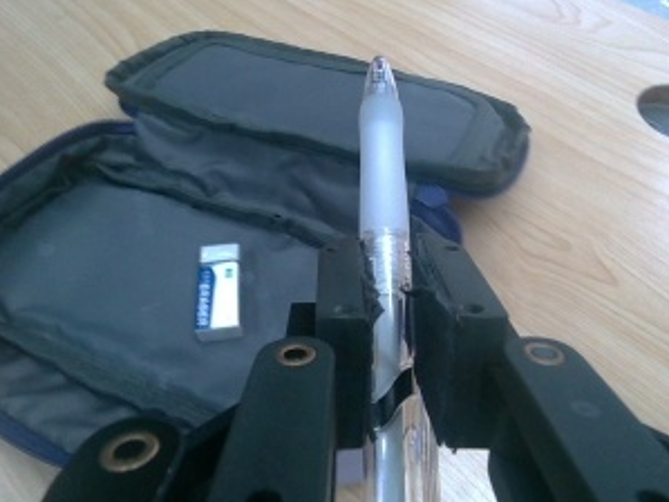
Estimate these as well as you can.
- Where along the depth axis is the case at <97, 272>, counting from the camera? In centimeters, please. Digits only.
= 22.1
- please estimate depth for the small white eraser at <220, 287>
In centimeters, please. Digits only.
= 20.6
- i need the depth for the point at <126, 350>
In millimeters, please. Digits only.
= 198
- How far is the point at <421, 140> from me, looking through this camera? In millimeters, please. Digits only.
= 224
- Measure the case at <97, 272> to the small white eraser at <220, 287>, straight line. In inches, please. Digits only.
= 2.4
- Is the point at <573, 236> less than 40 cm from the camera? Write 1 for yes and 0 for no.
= 1
